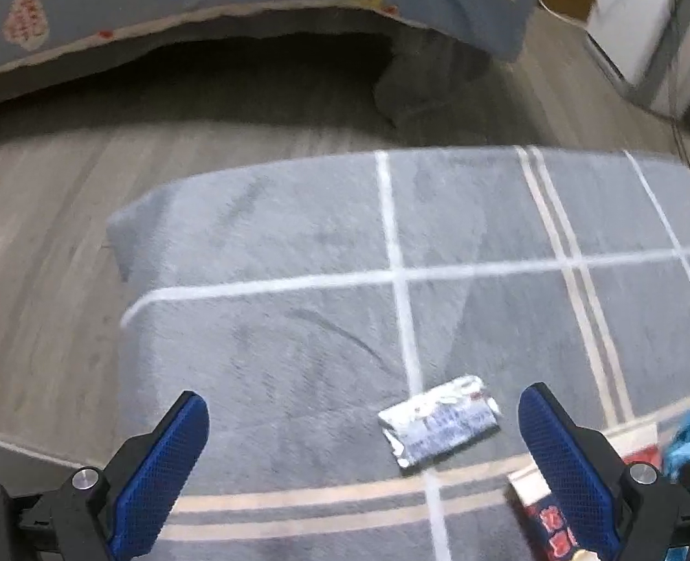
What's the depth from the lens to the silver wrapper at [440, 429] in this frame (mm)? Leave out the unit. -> 181
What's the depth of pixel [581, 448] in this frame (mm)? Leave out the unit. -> 73
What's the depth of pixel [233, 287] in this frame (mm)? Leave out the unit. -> 227
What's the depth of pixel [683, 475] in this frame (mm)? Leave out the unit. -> 134
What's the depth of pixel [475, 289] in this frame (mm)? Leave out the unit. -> 230
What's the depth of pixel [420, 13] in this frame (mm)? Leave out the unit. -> 475
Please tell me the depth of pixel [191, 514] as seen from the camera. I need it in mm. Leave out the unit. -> 161
